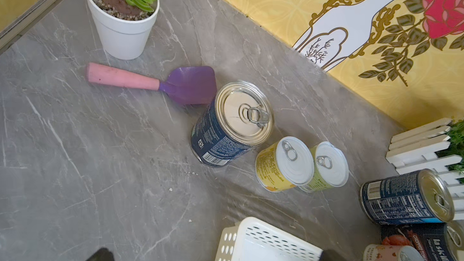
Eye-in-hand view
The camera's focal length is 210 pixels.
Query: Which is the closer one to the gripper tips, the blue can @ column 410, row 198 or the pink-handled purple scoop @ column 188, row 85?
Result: the pink-handled purple scoop
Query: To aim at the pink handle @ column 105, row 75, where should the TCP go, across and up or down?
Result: 15.0 centimeters to the left; 2.8 centimeters up
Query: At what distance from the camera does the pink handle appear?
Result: 30.0 centimeters
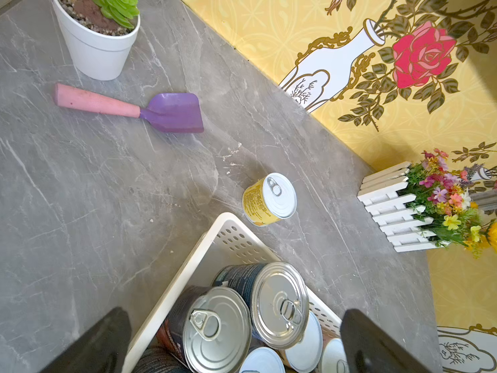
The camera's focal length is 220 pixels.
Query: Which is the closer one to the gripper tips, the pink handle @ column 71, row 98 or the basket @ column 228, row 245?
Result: the basket
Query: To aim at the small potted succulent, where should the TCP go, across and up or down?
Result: 16.2 centimeters to the left; 13.8 centimeters up
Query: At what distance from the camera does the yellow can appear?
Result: 35.9 centimeters
